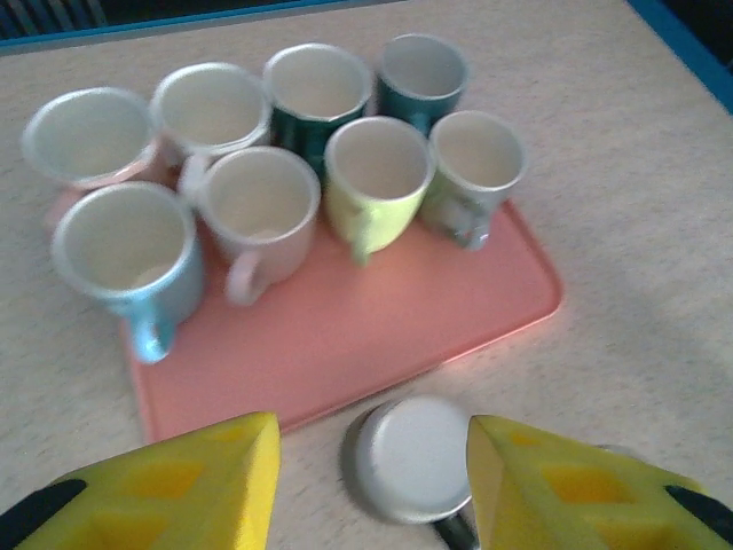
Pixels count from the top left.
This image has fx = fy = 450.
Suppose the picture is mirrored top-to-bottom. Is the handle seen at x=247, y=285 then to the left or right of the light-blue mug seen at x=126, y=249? Right.
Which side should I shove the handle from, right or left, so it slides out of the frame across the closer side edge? Right.
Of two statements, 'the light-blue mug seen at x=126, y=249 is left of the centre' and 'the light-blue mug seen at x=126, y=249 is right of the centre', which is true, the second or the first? The first.
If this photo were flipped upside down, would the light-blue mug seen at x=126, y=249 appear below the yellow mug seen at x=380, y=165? No.
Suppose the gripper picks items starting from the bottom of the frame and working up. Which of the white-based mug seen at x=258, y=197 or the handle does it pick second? The white-based mug.
